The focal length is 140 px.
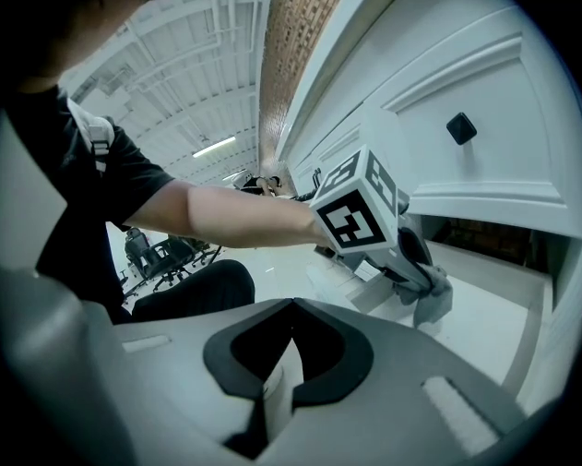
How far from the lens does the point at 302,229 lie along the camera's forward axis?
0.181 m

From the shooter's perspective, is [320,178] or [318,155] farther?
[320,178]

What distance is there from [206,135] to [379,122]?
14.061 ft

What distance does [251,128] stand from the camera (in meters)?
3.298

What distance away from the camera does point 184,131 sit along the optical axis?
7.782ft

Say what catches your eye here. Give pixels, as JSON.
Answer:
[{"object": "hanging cloth", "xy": [433, 297]}]

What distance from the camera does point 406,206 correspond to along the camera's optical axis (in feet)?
0.399

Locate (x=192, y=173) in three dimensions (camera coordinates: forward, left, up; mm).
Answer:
(4055, 3411, 2027)

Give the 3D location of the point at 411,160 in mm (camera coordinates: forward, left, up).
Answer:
(161, -188, 114)

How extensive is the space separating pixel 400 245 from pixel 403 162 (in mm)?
147

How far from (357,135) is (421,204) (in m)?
0.185

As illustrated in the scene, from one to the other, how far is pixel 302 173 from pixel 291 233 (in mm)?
506

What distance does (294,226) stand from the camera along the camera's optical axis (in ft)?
0.598

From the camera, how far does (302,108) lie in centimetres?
30.8

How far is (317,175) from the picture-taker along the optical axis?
48.4 centimetres

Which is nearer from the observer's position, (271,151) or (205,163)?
(271,151)

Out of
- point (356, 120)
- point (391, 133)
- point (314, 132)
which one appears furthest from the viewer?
point (314, 132)

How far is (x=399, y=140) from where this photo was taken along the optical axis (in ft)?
0.533
